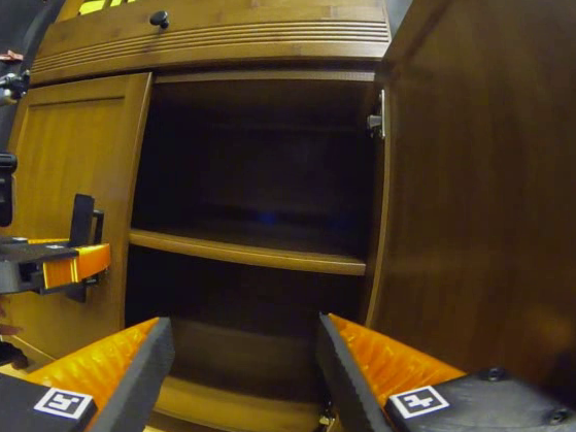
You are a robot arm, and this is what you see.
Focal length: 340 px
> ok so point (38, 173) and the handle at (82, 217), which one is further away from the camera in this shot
point (38, 173)
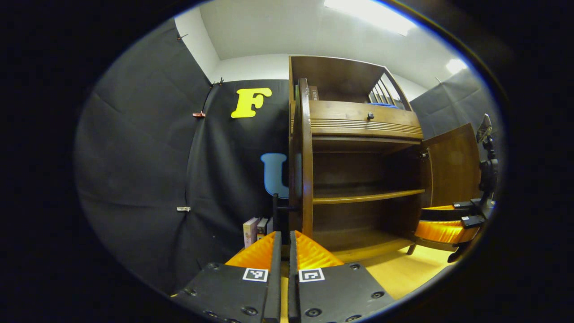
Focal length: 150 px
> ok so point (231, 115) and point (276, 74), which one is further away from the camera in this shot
point (276, 74)
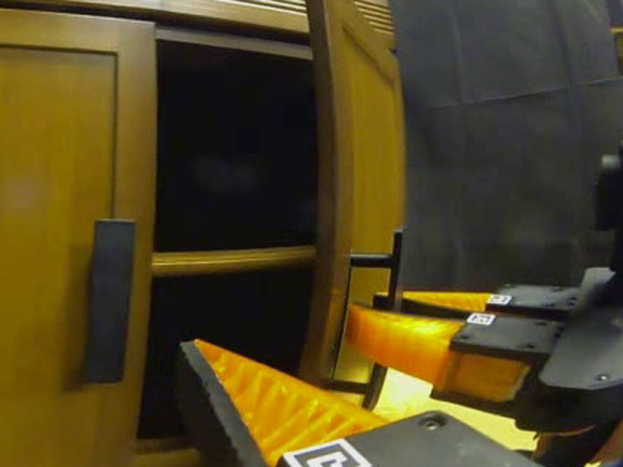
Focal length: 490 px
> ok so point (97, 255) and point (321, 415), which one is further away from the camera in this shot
point (97, 255)
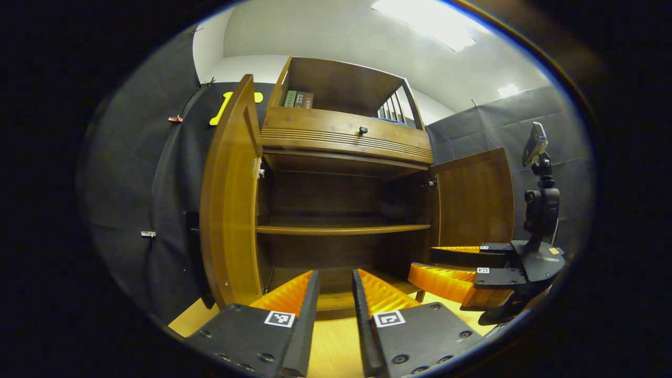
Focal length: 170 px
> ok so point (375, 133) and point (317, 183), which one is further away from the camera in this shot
point (317, 183)
